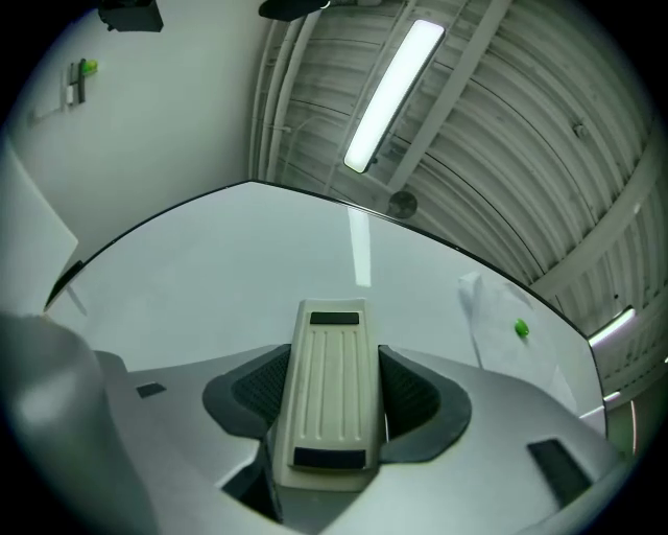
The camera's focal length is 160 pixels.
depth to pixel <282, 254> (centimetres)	19.9
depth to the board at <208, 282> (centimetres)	14.8
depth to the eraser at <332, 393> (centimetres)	7.0
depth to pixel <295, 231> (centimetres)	24.5
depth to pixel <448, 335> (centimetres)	13.6
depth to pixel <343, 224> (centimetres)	28.3
